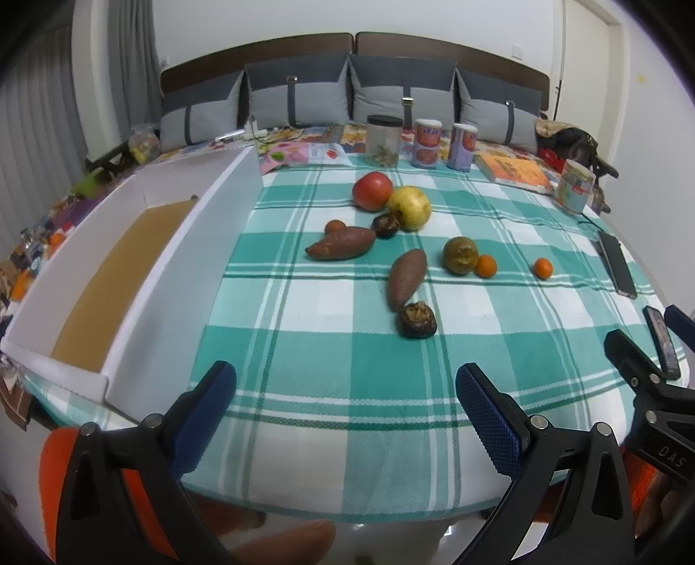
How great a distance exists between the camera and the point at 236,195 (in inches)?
14.46

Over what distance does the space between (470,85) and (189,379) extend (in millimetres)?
1678

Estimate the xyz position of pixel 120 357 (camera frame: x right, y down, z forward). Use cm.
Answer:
(-15.8, 4.9, 13.5)

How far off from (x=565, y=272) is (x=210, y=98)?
1.707m

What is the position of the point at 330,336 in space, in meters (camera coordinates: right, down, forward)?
(-0.014, 0.049, 0.268)

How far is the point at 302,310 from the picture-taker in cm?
29.2

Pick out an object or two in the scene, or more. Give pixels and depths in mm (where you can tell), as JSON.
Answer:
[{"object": "red apple", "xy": [372, 190], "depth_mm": 399}, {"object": "brown-green fruit", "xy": [461, 255], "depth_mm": 307}, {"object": "white box", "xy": [143, 278]}, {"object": "sweet potato", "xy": [406, 278], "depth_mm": 286}, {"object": "checked cloth", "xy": [348, 348], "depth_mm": 259}, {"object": "yellow apple", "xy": [409, 207], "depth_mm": 361}]

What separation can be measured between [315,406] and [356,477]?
0.239 feet

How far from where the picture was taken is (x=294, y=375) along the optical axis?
23.8cm

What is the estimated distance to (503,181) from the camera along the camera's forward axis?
541 millimetres

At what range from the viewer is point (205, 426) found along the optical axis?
0.075m

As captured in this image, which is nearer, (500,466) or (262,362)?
(500,466)

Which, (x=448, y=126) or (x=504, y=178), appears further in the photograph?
(x=448, y=126)

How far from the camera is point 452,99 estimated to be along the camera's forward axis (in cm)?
110.1

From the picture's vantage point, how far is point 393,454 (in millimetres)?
185

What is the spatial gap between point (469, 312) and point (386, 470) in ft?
0.640

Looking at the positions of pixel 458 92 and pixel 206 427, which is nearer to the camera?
pixel 206 427

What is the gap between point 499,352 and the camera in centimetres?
24.7
